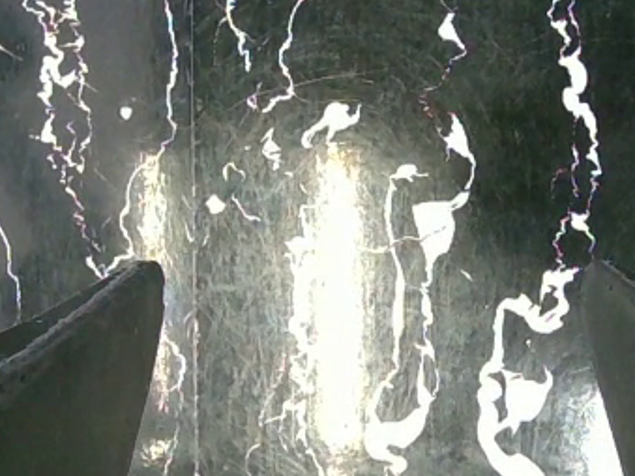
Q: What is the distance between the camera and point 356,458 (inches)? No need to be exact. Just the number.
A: 10
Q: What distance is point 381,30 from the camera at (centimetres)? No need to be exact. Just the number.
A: 23
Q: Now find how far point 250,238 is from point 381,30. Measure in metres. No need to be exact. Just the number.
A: 0.09
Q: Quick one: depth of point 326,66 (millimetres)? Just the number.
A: 241
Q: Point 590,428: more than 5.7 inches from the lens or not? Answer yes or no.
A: yes
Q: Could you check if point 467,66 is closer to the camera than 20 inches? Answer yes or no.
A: yes
